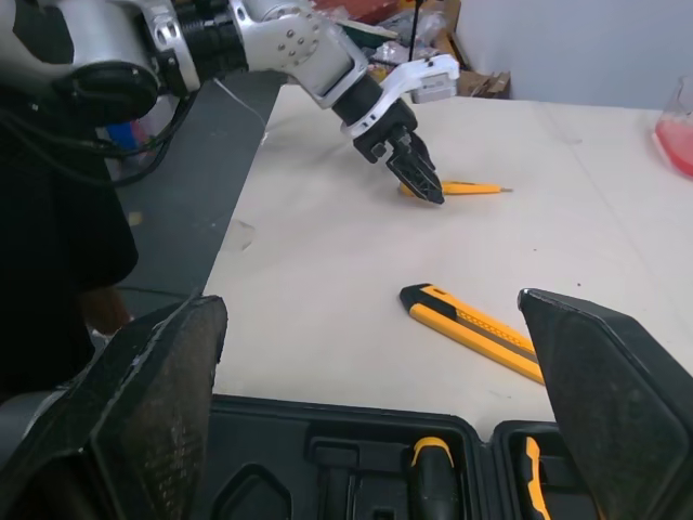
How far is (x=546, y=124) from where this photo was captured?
0.581 meters

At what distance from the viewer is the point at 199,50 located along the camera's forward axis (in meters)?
0.311

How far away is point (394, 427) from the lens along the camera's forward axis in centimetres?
24.6

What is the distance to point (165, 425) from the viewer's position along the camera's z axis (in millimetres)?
63

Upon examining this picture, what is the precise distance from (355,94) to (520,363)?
0.258 meters

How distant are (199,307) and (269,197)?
356 millimetres

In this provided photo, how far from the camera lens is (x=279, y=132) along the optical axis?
1.707ft

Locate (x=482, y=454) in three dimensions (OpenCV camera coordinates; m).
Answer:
(0.075, 0.107, 0.236)

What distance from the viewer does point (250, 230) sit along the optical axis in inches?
15.52

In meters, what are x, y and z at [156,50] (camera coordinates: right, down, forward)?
(-0.135, -0.151, 0.300)

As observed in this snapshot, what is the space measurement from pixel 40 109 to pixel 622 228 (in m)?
0.512

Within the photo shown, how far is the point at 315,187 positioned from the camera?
443mm

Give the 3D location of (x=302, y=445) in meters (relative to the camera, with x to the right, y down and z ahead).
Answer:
(-0.025, 0.103, 0.239)

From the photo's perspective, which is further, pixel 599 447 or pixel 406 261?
pixel 406 261

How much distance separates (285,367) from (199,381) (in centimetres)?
22.1

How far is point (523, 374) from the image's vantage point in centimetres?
30.0

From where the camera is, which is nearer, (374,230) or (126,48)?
(126,48)

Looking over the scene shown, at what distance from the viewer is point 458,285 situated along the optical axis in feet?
1.173

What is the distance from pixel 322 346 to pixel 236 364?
61 millimetres

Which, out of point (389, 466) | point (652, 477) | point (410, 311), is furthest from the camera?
point (410, 311)

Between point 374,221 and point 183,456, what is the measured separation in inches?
13.86

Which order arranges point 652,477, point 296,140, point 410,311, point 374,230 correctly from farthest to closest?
point 296,140 > point 374,230 > point 410,311 > point 652,477

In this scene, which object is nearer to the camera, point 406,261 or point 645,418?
point 645,418
